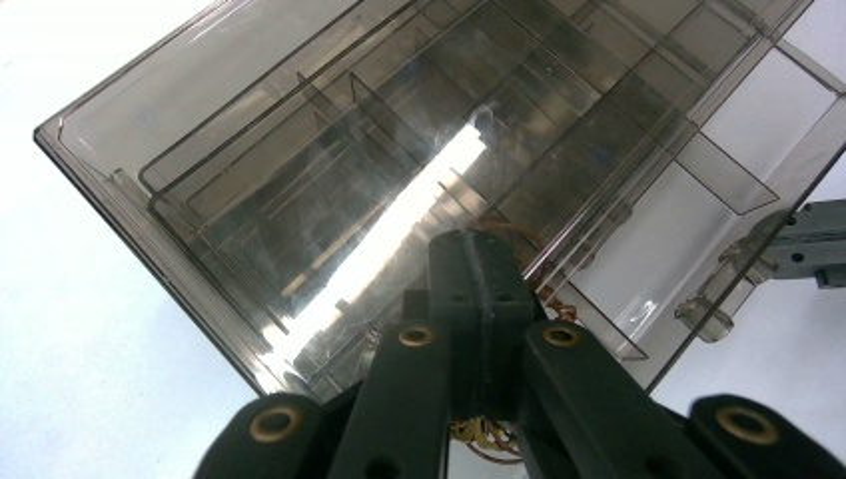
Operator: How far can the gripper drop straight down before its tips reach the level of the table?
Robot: The tips are 10.5 cm up.
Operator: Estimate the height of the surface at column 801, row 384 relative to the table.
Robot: It's 0.0 cm up.
